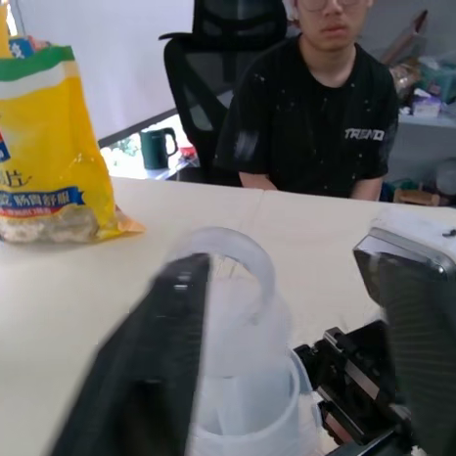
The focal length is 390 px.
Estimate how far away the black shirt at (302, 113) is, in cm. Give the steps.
Real size ≈ 42.7 cm
Opposite edges: (233, 98), (395, 134)
Size in the image = √((395 - 233)² + (134 - 98)²) = 166 px
Distance = focal length × real size / size in the image = 390 × 42.7 / 166 = 100.3 cm
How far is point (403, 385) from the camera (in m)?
0.092
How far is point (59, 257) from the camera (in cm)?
50.1
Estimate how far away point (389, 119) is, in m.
0.966
